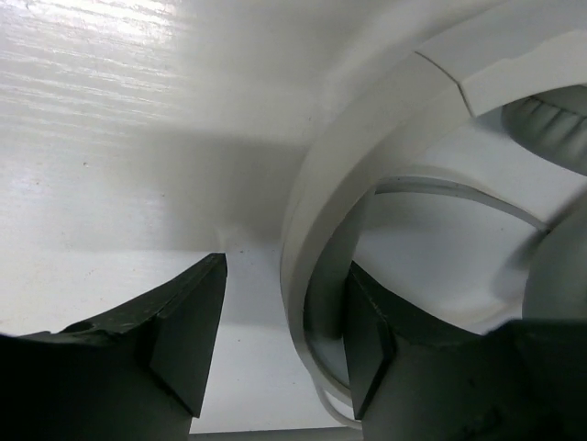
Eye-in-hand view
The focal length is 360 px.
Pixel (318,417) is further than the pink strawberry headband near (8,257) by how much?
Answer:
This photo doesn't show any pink strawberry headband.
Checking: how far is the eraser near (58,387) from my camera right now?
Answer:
This image doesn't seem to have an eraser in it.
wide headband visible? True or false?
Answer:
True.
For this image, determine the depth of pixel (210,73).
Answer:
The camera is 5.0 in from pixel (210,73).
